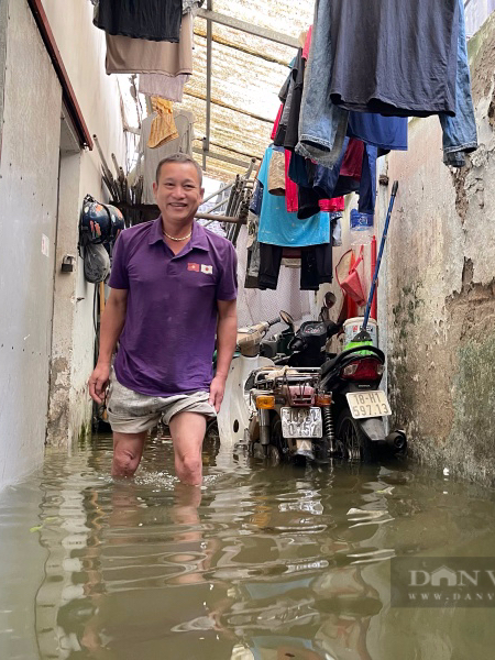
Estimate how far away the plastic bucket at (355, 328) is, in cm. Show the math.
Edges: (343, 332), (377, 332)
Physical span ≈ 32.5 cm
Span in pixels = 377 - 343 = 34 px
Focal length ≈ 620 px
Depth = focal length * physical span / span in pixels = 620 * 32.5 / 34 = 592.6 cm
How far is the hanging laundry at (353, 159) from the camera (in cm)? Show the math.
Edges: (358, 139), (349, 177)
Physical span ≈ 30.5 cm
Span in pixels = sqrt((358 - 349)^2 + (177 - 139)^2) = 39 px
Depth = focal length * physical span / span in pixels = 620 * 30.5 / 39 = 484.9 cm
